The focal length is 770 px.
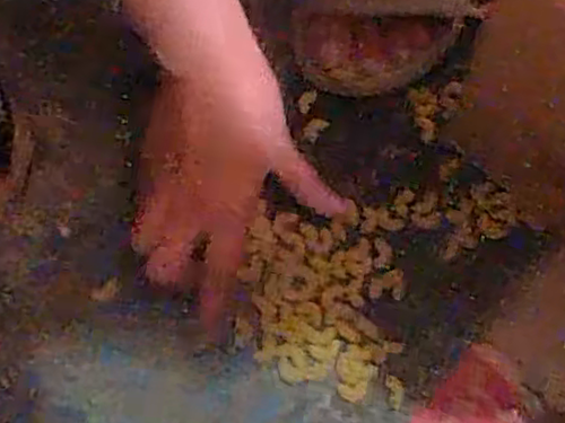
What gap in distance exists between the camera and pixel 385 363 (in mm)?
430

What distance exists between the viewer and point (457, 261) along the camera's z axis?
17.26 inches

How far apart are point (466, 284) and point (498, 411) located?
0.228 feet

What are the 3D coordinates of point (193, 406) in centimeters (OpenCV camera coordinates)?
(-4.7, 10.5, 43.3)

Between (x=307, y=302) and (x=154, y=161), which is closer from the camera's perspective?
(x=154, y=161)

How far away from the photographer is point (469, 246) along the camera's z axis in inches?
17.22

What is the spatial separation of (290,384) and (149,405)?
0.252ft

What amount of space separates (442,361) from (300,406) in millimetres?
81

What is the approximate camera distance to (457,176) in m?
0.447

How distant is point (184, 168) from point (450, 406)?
0.190 metres

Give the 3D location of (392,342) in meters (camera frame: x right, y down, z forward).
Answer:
(0.062, 0.073, 0.432)

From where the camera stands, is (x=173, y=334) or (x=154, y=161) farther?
(x=173, y=334)

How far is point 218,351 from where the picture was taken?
0.438 m

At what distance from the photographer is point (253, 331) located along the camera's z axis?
441mm

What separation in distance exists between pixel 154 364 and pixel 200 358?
0.026 metres

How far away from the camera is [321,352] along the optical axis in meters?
0.435

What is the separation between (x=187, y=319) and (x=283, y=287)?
56 millimetres

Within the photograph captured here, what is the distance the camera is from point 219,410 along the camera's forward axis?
43.2 centimetres

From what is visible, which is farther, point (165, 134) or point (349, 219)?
point (349, 219)

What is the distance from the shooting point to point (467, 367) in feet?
1.383

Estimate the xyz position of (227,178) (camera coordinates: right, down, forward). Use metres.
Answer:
(-0.028, -0.017, 0.399)
